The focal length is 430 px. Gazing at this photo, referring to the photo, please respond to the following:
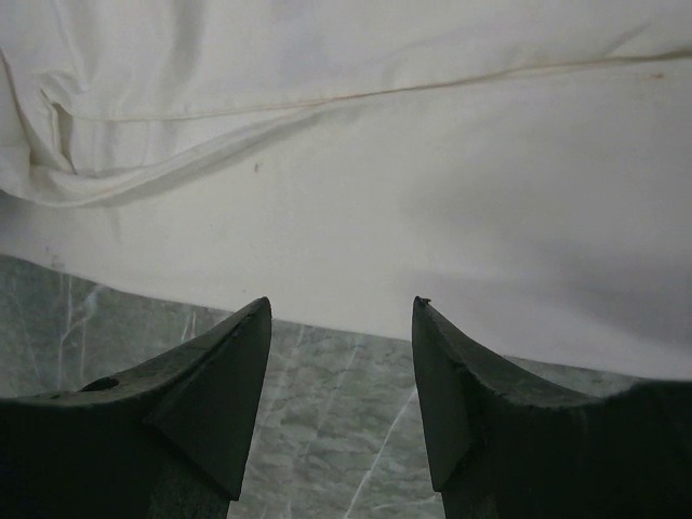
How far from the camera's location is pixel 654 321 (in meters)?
0.173

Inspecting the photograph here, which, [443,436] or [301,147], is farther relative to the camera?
[301,147]

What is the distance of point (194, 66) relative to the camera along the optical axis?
24.1 cm

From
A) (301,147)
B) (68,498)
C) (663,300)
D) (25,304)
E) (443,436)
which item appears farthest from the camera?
(25,304)

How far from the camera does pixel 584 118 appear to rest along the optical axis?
6.60 inches

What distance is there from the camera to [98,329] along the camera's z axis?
0.346m

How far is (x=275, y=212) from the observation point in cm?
24.1

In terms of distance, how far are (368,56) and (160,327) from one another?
0.237m

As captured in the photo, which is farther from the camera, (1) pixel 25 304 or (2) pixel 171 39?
(1) pixel 25 304

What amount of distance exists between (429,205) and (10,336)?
1.450 ft

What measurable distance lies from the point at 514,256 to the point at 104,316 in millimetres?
315

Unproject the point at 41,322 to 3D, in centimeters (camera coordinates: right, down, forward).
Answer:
(-28.5, 6.0, 38.2)

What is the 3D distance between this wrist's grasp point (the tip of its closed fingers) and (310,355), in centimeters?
11.8

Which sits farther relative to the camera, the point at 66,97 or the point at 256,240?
the point at 66,97

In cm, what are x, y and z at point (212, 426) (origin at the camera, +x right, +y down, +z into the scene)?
(-3.1, 3.6, 9.1)

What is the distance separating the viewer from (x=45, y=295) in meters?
0.370

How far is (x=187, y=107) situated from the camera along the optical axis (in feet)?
0.814

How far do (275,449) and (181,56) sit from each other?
25.5cm

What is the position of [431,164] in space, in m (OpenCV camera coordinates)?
(0.036, -0.043, 0.199)

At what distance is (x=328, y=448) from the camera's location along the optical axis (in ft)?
0.876

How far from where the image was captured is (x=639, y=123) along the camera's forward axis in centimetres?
16.0

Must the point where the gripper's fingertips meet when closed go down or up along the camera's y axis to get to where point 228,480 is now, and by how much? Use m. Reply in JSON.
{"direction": "down", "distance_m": 0.035}

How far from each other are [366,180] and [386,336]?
8.5 centimetres

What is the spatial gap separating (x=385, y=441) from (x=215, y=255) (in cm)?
15.2

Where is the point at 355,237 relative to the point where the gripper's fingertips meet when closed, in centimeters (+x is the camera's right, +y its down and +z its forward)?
(0.6, -2.9, 7.4)

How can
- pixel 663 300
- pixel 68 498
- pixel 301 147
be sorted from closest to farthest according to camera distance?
pixel 68 498 < pixel 663 300 < pixel 301 147

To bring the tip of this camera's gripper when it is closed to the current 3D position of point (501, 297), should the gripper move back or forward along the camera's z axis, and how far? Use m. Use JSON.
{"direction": "forward", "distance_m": 0.048}
